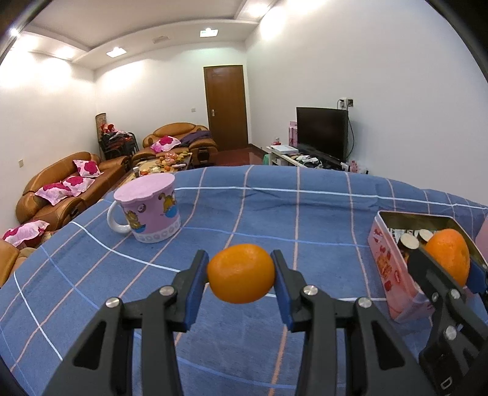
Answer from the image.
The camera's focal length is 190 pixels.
**Looking at the orange @ (241, 271), how wide is it (m)? Reply in plain English.**
About 0.037 meters, judging by the image.

**Say which is more distant from the camera: the pink cartoon mug @ (146, 199) or the cloth @ (190, 138). Reply in plain English.**
The cloth is deeper.

**Give the 3D distance separating the pink cartoon mug @ (146, 199) and the orange @ (241, 271). Give it in m. Reply in plain English.**
0.191 meters

